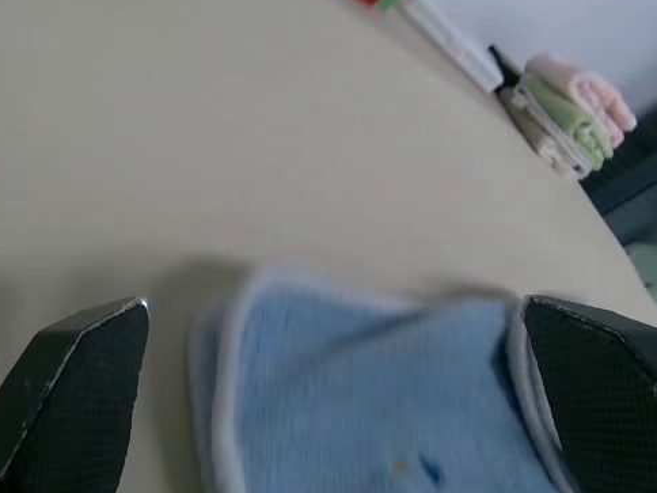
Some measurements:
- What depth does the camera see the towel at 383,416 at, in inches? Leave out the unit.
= 7.0
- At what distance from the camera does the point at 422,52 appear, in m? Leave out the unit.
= 0.653
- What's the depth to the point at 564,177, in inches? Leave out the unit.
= 32.6
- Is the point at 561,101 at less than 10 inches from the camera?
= No
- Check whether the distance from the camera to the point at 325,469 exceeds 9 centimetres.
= Yes
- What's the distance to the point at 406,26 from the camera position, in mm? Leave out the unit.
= 672
